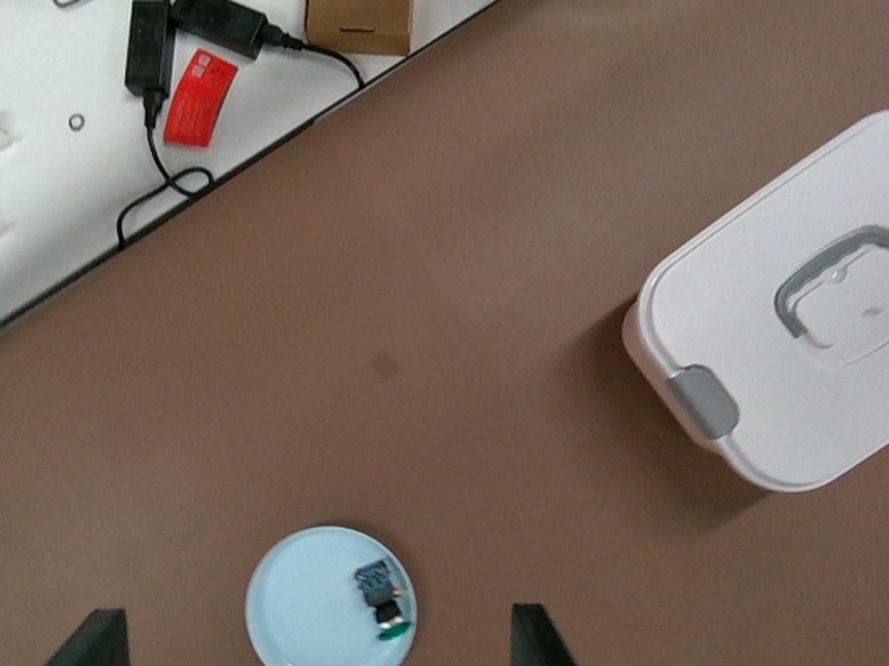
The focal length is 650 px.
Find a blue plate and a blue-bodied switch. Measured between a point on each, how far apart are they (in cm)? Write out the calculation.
Blue plate: pixel (311, 635), depth ≈ 71.4 cm
Blue-bodied switch: pixel (380, 596), depth ≈ 68.3 cm
Offset across the image ≈ 9.2 cm
Depth offset = 71.4 - 68.3 = 3.1 cm
Distance = sqrt(offset across the image^2 + depth offset^2) = sqrt(9.2^2 + 3.1^2) = 9.7 cm
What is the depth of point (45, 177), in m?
0.729
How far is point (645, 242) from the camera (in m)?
0.716
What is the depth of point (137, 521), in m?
0.738
